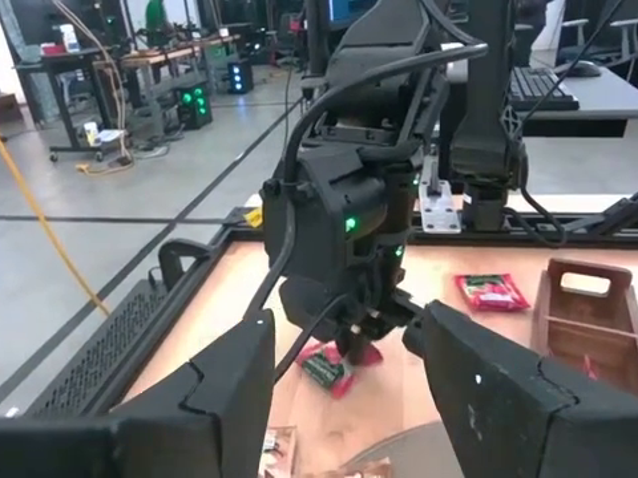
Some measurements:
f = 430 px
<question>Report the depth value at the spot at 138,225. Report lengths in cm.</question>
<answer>274.4 centimeters.</answer>
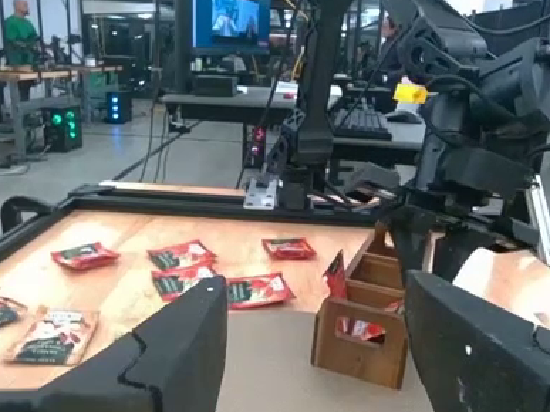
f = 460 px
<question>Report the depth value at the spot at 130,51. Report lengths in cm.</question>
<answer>495.2 centimeters.</answer>
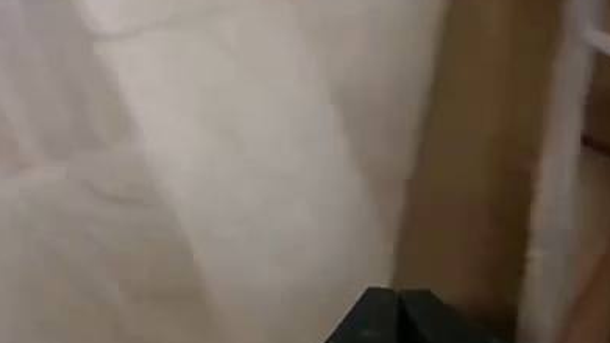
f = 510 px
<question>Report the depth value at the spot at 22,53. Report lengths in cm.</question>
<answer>11.0 centimeters.</answer>
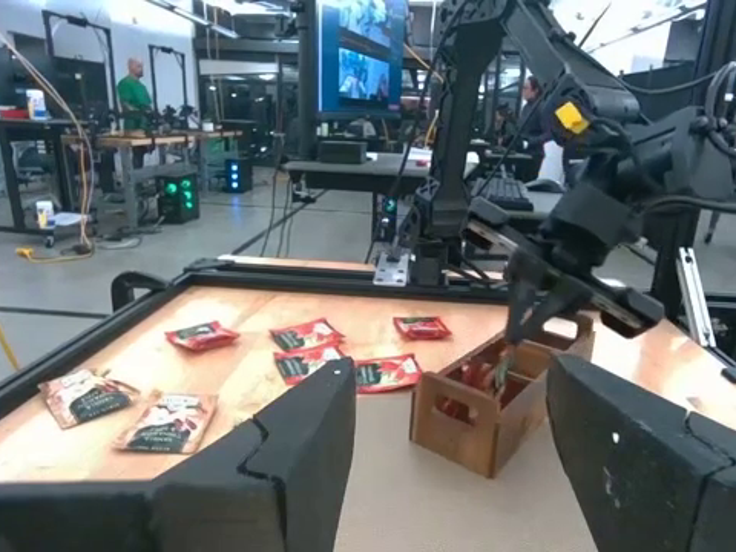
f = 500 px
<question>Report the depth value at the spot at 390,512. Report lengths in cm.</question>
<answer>34.3 centimeters.</answer>
